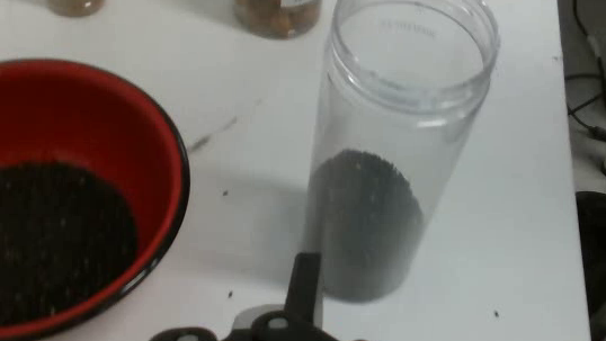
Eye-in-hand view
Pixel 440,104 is 167 mm above the table.
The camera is 345 mm above the table.
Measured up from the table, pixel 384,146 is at 141 mm.
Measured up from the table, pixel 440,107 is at 166 mm.
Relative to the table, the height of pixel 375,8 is 168 mm.
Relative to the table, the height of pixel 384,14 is 166 mm.
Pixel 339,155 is 123 mm above the table.
